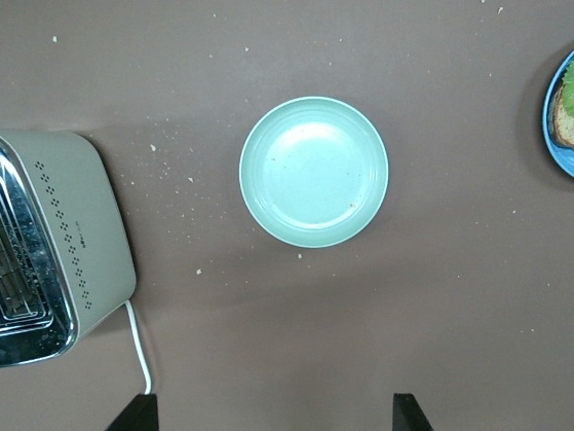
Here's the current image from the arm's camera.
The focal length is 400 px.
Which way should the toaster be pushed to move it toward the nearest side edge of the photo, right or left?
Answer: left
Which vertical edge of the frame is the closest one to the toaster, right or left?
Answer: left
